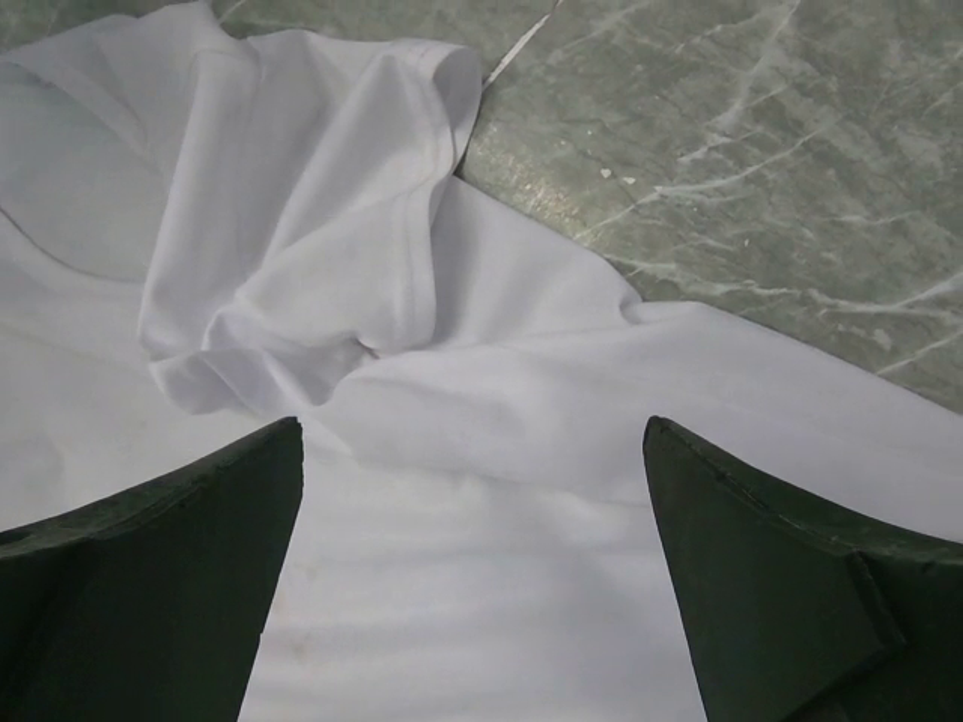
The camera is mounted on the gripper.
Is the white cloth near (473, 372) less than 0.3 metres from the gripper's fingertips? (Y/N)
Y

